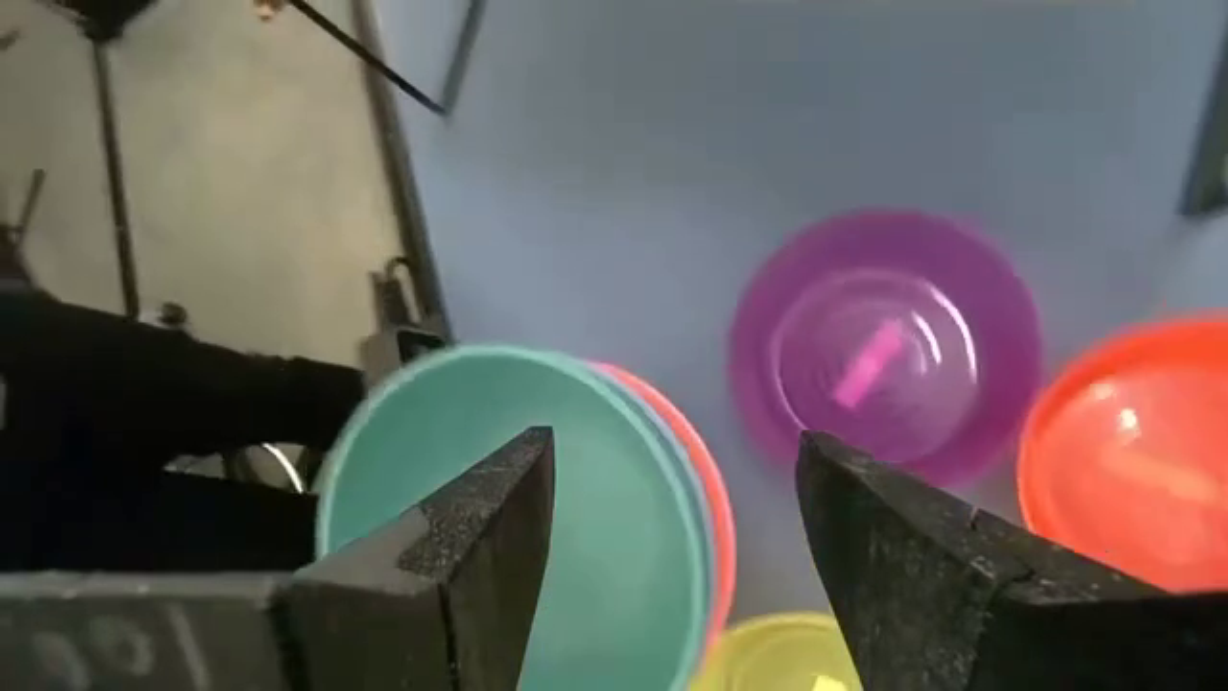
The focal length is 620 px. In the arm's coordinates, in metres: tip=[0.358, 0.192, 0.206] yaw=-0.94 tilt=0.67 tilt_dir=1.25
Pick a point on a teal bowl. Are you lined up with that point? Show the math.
Teal bowl: pixel (616, 640)
Going straight down, the gripper lands at: (822, 456)
Error right in the picture ~ -0.065 m
Error up in the picture ~ -0.067 m
Picture right, in the arm's axes = (cos(yaw), sin(yaw)) = (cos(-0.94), sin(-0.94)) = (0.590, -0.808)
Picture up, in the arm's axes = (-sin(yaw), cos(yaw)) = (0.808, 0.590)
Move = error right * picture right + error up * picture up = -0.065 * (0.590, -0.808) + (-0.067) * (0.808, 0.590) = (-0.092, 0.013) m
Goal = tip + move = (0.358, 0.192) + (-0.092, 0.013) = (0.266, 0.205) m
Length of the move = sqrt((-0.092)**2 + 0.013**2) = 0.093 m
Lined up (within 0.02 m)? 0.093 >= 0.02, so no
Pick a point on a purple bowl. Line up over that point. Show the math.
Purple bowl: pixel (885, 338)
Going straight down, the gripper lands at: (822, 456)
Error right in the picture ~ 0.032 m
Error up in the picture ~ 0.055 m
Picture right, in the arm's axes = (cos(yaw), sin(yaw)) = (cos(-0.94), sin(-0.94)) = (0.590, -0.808)
Picture up, in the arm's axes = (-sin(yaw), cos(yaw)) = (0.808, 0.590)
Move = error right * picture right + error up * picture up = 0.032 * (0.590, -0.808) + 0.055 * (0.808, 0.590) = (0.063, 0.007) m
Goal = tip + move = (0.358, 0.192) + (0.063, 0.007) = (0.421, 0.199) m
Length of the move = sqrt(0.063**2 + 0.007**2) = 0.063 m
Lined up already (within 0.02 m)? 0.063 >= 0.02, so no
